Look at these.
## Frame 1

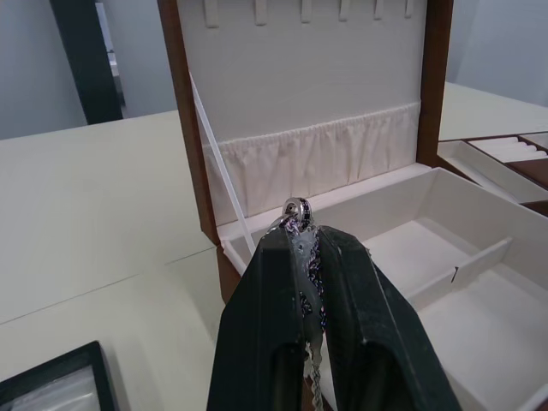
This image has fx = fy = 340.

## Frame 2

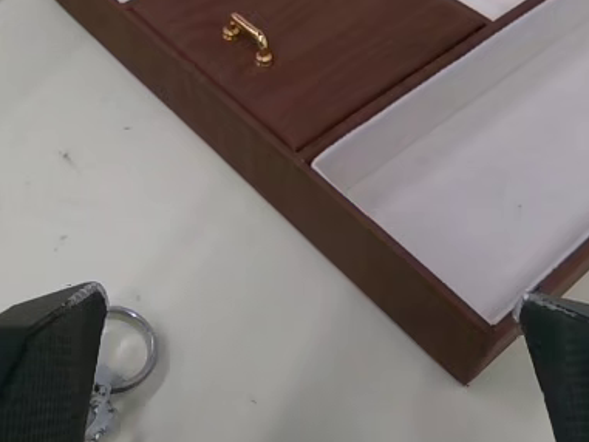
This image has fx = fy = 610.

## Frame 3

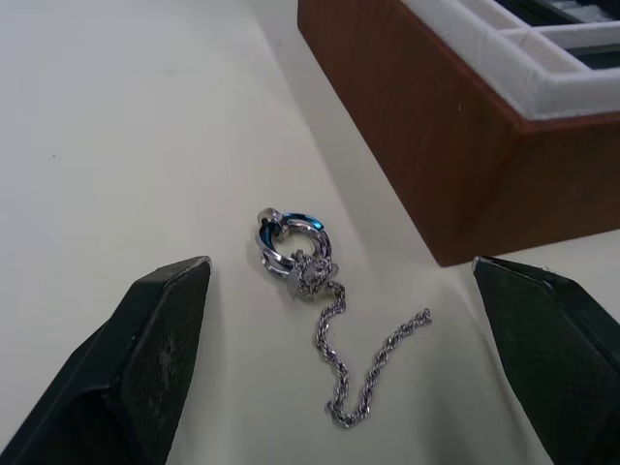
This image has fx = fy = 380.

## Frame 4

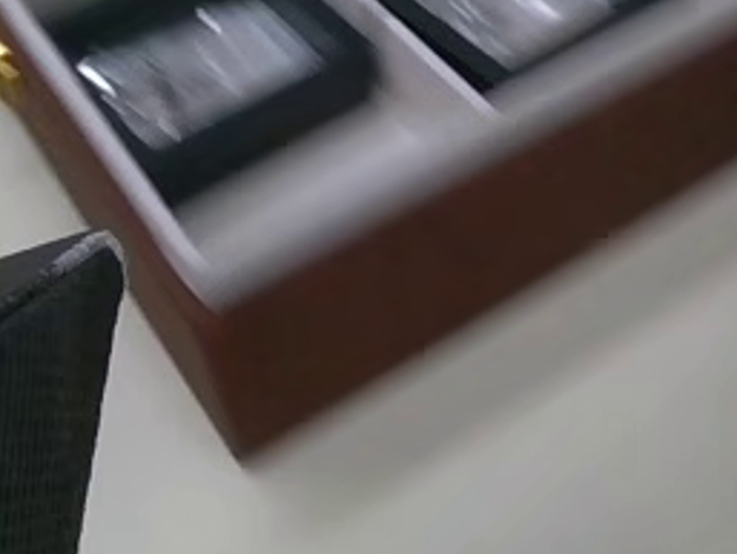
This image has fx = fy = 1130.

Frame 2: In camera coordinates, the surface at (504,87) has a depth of 19.8cm.
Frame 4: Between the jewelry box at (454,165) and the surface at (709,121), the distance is 7.3cm.
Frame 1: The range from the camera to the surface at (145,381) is 20.9cm.
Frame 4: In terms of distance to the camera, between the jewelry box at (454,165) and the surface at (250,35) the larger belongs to the surface at (250,35).
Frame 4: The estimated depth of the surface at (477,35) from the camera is 29.5cm.
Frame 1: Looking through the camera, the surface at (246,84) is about 23.0cm away.
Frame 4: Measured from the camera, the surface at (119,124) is 28.6cm away.
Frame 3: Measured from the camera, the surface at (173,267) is 8.9cm away.
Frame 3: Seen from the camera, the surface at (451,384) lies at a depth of 9.4cm.
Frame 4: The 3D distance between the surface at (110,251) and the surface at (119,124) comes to 19.2cm.
